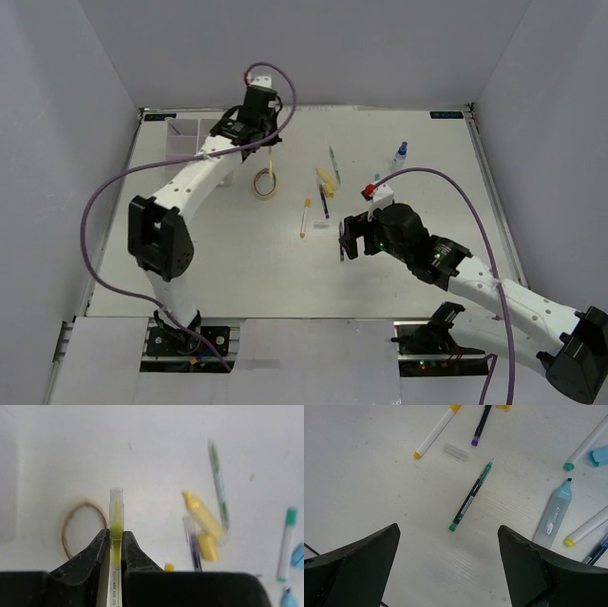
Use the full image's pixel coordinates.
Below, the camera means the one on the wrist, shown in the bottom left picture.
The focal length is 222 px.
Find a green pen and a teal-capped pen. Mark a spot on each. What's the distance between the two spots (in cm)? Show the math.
Green pen: pixel (219, 486), depth ≈ 35.9 cm
Teal-capped pen: pixel (286, 542), depth ≈ 36.3 cm
Difference in the image plane ≈ 14.7 cm
Depth difference = 36.3 - 35.9 = 0.4 cm
Total distance = sqrt(difference in the image plane^2 + depth difference^2) = sqrt(14.7^2 + 0.4^2) = 14.7 cm
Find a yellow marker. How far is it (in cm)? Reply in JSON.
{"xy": [201, 523], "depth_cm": 34.4}
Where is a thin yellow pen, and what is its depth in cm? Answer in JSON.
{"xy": [116, 514], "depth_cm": 15.6}
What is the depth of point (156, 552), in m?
0.348
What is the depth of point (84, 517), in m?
0.337
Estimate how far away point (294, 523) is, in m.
0.362
